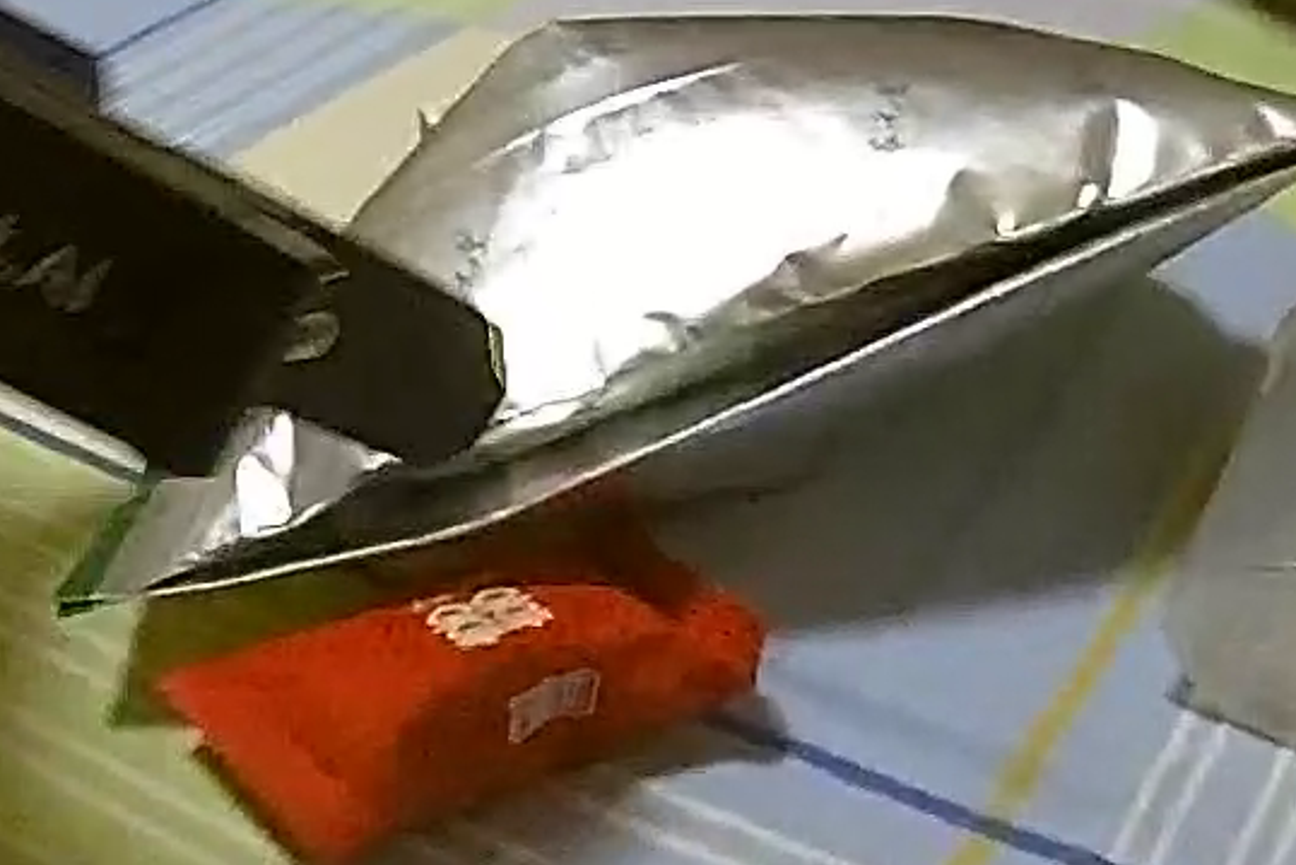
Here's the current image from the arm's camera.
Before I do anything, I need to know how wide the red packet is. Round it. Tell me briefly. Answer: Probably around 1 inch.
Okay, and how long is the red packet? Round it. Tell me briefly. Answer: Best guess, 3 inches.
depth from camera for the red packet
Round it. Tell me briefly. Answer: Looks like 8 inches.
